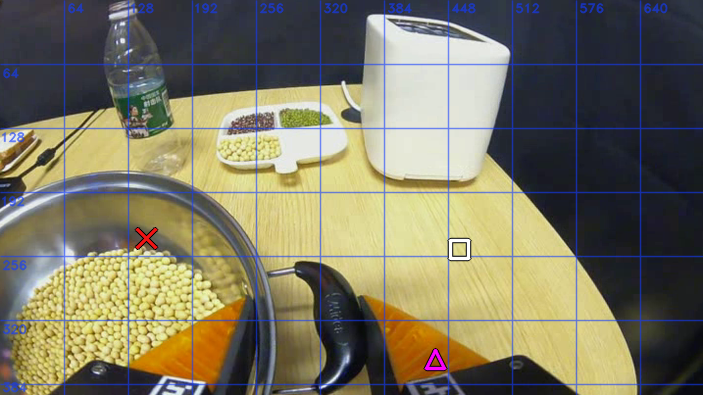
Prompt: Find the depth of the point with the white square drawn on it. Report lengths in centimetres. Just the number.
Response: 24.8

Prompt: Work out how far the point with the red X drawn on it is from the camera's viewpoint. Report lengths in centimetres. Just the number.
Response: 19.9

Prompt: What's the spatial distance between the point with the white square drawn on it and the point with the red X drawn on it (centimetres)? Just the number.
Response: 24.7

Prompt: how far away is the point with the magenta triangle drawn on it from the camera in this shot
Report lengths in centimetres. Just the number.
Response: 9.2

